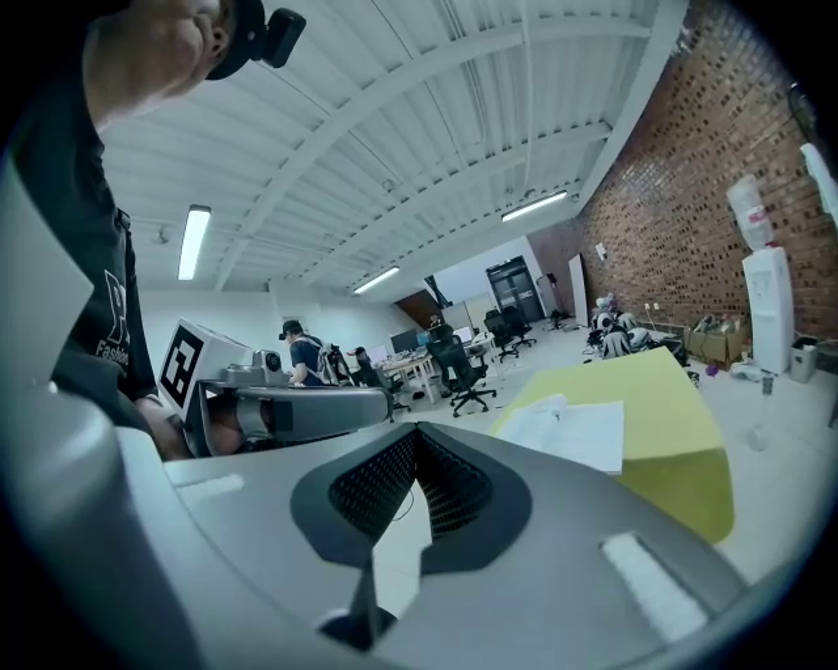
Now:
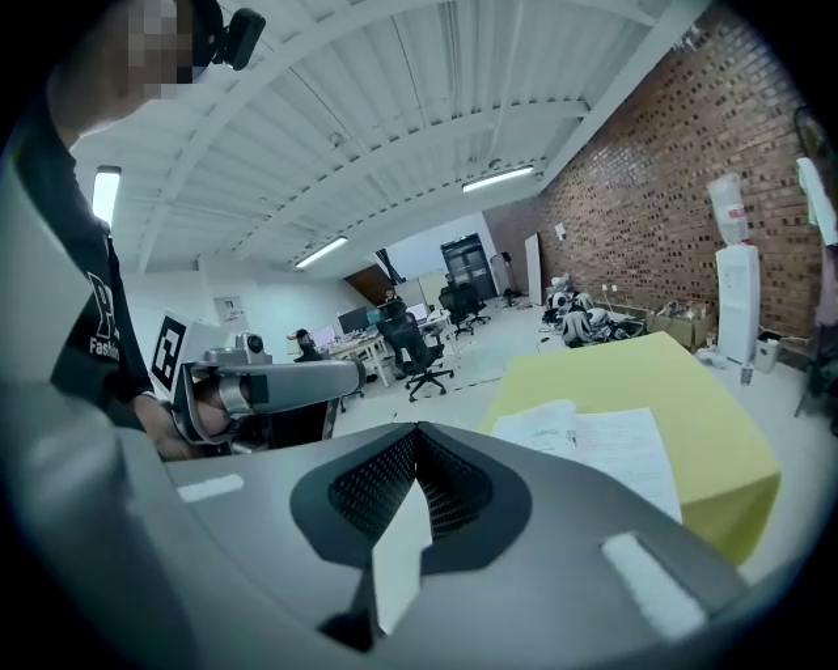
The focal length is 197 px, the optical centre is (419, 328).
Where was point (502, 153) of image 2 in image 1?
[535, 183]
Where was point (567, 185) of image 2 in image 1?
[602, 205]
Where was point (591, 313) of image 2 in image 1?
[632, 333]
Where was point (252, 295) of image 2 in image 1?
[315, 315]
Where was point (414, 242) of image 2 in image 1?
[460, 269]
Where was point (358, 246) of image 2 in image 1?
[408, 274]
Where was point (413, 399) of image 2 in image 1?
[456, 415]
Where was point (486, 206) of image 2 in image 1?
[528, 230]
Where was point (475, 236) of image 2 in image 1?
[520, 258]
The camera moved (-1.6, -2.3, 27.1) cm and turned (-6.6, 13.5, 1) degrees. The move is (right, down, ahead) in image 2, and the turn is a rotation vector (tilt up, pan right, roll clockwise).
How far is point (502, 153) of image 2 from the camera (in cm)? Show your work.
In image 1: (535, 183)
Lens distortion: too large to triangulate
Depth by eye ≈ 245.6 cm
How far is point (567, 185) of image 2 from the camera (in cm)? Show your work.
In image 1: (602, 205)
Lens distortion: too large to triangulate
Depth by eye ≈ 241.7 cm
